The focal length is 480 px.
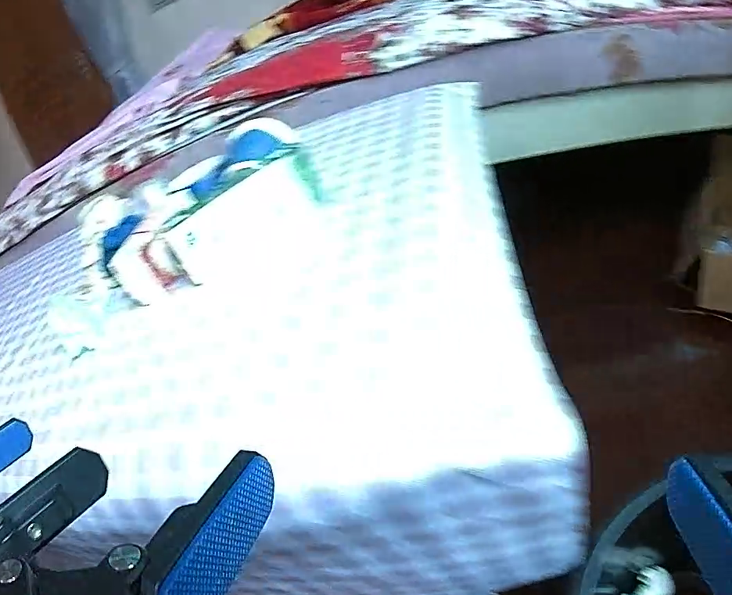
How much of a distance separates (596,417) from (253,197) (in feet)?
1.784

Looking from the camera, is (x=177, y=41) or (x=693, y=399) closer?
(x=693, y=399)

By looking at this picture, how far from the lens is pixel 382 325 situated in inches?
9.94

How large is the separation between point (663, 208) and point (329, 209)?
83.9 centimetres

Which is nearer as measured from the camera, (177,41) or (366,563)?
(366,563)

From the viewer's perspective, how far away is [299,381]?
24.5cm

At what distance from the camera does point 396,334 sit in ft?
0.798

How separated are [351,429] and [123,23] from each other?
2.515 m

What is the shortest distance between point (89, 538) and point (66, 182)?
0.793m

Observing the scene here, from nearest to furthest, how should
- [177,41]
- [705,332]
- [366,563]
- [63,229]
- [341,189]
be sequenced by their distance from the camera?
[366,563]
[341,189]
[705,332]
[63,229]
[177,41]

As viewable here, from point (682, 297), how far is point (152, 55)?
2433 millimetres

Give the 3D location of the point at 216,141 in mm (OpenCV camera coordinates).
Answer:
(-254, -252, 737)

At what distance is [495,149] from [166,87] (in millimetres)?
1035

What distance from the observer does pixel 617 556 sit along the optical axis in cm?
32.1

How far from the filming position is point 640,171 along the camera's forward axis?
1012 mm

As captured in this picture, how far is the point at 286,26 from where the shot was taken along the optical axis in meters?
1.330

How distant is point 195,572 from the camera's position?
0.081 meters

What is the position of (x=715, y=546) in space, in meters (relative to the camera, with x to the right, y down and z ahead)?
(0.067, 0.051, 0.067)

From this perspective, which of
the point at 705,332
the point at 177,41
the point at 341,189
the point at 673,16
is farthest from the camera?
the point at 177,41

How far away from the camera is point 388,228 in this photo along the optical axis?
328mm

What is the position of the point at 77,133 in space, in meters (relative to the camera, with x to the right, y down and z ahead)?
(-1.671, -0.907, 2.238)

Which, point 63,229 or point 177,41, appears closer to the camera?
point 63,229

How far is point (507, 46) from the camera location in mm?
595
